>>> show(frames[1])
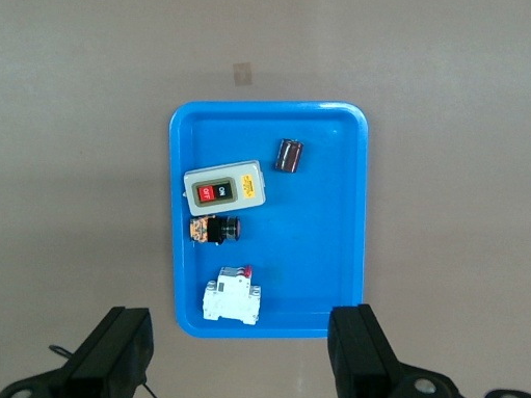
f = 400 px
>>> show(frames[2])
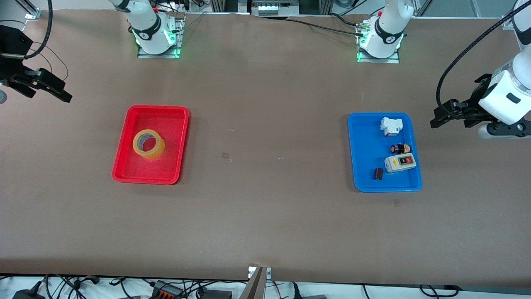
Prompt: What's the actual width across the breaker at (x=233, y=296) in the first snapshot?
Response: 0.078m

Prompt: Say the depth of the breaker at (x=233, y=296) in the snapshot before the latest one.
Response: 0.555m

